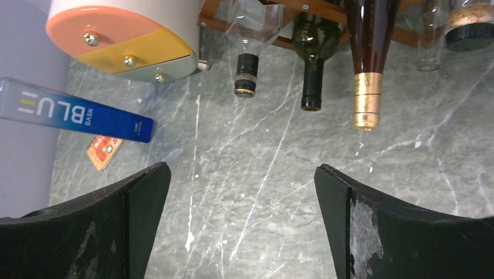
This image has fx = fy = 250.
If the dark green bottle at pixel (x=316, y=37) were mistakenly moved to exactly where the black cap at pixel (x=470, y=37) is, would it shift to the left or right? right
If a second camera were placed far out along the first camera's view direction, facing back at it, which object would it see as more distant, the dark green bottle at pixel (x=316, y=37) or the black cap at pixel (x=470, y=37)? the black cap
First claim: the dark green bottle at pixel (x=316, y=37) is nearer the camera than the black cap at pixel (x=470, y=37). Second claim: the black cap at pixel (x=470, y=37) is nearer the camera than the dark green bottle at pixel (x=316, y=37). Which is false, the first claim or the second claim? the first claim
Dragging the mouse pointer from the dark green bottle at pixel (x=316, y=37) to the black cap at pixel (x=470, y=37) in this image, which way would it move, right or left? right
